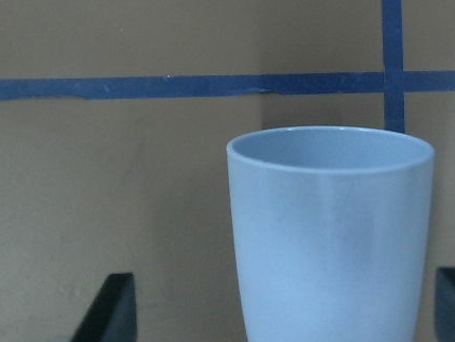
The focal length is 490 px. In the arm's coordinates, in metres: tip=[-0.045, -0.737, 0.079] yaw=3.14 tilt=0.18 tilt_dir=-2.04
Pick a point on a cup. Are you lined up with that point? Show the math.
Cup: at (331, 202)
Spot straight below the gripper: (278, 273)
Offset right in the image ≈ 0.016 m
Offset up in the image ≈ 0.025 m
Image right, in the arm's axes = (cos(yaw), sin(yaw)) = (cos(3.14), sin(3.14)) = (-1.000, 0.002)
Image up, in the arm's axes = (-sin(yaw), cos(yaw)) = (-0.002, -1.000)
Move = offset right × image right + offset up × image up = 0.016 × (-1.000, 0.002) + 0.025 × (-0.002, -1.000) = (-0.016, -0.025) m
New position = tip + move = (-0.045, -0.737) + (-0.016, -0.025) = (-0.061, -0.762) m
Length of the move = √((-0.016)² + (-0.025)²) = 0.030 m
Lined up (within 0.02 m)? 0.030 ≥ 0.02, so no
